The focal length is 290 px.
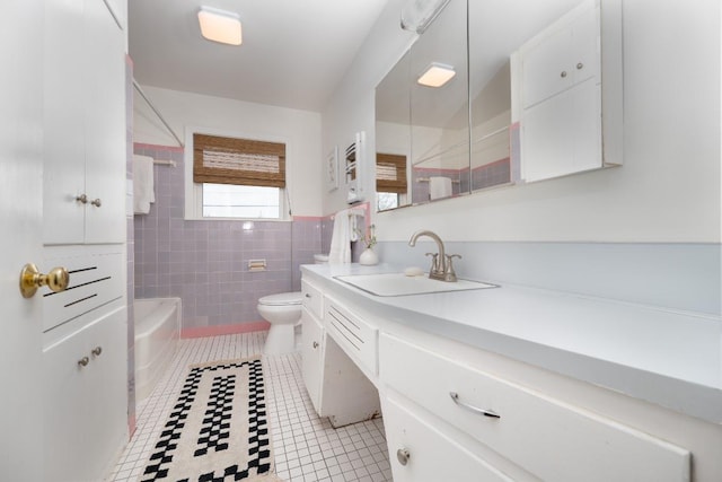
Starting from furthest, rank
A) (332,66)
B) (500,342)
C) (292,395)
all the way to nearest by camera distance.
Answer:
1. (332,66)
2. (292,395)
3. (500,342)

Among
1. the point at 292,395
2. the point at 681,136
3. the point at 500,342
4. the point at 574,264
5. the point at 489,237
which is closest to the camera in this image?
the point at 500,342

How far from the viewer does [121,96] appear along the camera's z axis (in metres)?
1.29

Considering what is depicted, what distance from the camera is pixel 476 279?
1.14m

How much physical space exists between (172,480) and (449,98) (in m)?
1.93

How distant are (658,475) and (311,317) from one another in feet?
4.26

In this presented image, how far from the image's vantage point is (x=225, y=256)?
2934 millimetres

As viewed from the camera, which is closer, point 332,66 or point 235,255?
point 332,66

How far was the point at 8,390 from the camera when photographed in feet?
1.63

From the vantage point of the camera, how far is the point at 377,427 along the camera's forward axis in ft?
4.74

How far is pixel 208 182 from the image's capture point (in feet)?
9.42

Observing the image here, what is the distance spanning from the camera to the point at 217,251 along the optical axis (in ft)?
9.53

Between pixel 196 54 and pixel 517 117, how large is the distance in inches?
96.0

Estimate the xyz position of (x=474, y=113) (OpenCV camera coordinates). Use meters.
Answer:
(0.45, -0.50, 1.14)

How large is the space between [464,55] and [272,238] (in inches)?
96.7

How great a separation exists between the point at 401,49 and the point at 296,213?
1954mm

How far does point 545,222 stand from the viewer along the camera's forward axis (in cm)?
88

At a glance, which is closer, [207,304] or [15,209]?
[15,209]

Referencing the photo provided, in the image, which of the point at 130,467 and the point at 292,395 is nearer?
the point at 130,467

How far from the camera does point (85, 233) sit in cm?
101

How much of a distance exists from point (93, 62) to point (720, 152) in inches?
71.8

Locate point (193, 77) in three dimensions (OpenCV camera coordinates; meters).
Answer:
(-1.47, -1.44, 2.54)

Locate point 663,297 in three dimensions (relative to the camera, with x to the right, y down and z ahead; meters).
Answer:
(0.66, 0.12, 0.63)
